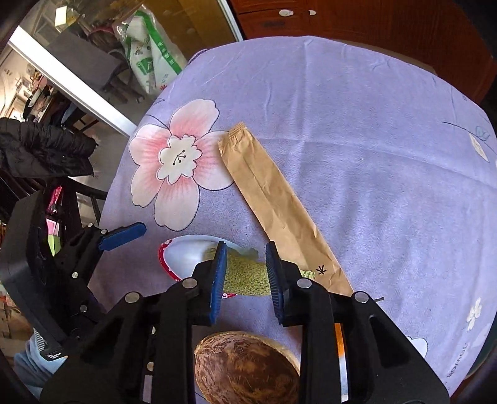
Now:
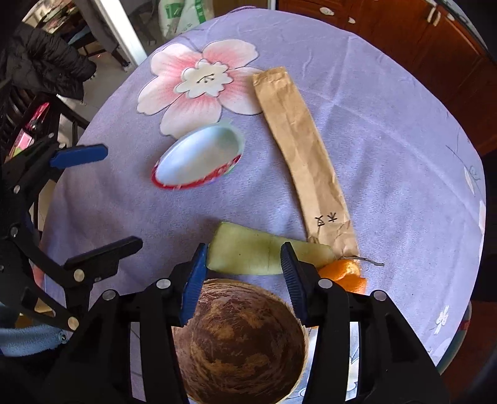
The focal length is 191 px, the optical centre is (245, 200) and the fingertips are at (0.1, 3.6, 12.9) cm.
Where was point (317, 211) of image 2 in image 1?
[306, 267]
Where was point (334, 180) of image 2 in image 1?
[316, 233]
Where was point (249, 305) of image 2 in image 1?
[249, 342]
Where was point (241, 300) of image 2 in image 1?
[241, 341]
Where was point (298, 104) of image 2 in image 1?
[265, 161]
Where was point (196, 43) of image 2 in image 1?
[161, 118]
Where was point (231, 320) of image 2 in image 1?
[247, 357]
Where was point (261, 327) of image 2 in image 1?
[269, 354]
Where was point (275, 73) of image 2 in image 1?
[235, 133]
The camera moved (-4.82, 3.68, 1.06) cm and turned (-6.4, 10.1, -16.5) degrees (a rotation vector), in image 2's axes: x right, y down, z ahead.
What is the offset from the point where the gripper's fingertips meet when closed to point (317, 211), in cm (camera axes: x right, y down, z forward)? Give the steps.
Same point in image 1: (306, 267)
Lens distortion: small
Without the rotation = (306, 267) rotated by (6.4, -10.1, 16.5) degrees = (253, 251)
Shift in x = 253 - 317 = -64 px
Pixels from centre = 253 - 245 = 8 px
Depth = (focal length * move right - pixels from centre * move ahead) / shift = (191 * (-4.82) - 8 * 1.06) / (-64) = (-920.62 - 8.48) / (-64) = -929.1 / (-64) = 14.5 cm
Right of the camera ~ 5.8 cm
Down from the camera ~ 0.9 cm
Offset = (right, down, depth) - fingertips = (5.8, 0.9, 14.5) - (0.1, 3.6, 12.9) = (5.7, -2.7, 1.6) cm
Is that point where the fingertips would close? no
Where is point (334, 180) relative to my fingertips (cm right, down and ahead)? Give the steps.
Same point in image 1: (316, 233)
Lens distortion: too large to triangulate
Depth ~ 13.9 cm
Right of the camera ~ 7.0 cm
Down from the camera ~ -1.6 cm
Offset = (right, down, depth) - fingertips = (7.0, -1.6, 13.9) - (0.1, 3.6, 12.9) = (6.9, -5.2, 1.0) cm
Is that point where the fingertips would close? no
